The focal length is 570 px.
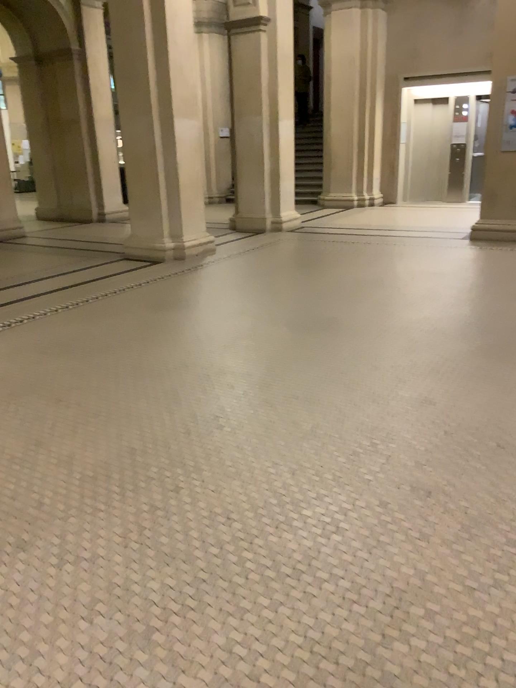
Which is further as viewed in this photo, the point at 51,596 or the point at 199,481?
the point at 199,481

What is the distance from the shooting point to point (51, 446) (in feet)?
9.25

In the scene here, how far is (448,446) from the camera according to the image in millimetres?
2684

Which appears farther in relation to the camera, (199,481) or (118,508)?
(199,481)

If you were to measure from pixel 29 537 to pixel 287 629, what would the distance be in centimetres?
105

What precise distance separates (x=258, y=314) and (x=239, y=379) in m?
1.37

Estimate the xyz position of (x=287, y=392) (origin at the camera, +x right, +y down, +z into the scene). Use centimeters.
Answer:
(18, 33, 334)

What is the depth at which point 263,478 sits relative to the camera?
2.49m

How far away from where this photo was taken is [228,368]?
3.73m

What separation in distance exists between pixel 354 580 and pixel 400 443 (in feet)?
3.15

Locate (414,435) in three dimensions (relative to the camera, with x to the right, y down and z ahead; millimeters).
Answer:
(768, 484, 2797)

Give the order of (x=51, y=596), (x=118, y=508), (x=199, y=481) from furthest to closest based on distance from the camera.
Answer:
(x=199, y=481) → (x=118, y=508) → (x=51, y=596)

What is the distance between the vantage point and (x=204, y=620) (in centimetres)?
175

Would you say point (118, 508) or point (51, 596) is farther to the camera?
point (118, 508)

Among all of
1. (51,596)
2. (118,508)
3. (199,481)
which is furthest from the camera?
(199,481)

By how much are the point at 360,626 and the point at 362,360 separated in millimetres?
2212

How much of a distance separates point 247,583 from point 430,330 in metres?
2.86

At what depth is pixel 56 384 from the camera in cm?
357

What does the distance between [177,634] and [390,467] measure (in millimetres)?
1203

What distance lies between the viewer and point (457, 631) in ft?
5.52

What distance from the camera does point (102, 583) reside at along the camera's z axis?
1.92m

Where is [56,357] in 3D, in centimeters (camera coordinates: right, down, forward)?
(-141, 15, 403)

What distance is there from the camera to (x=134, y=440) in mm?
2840
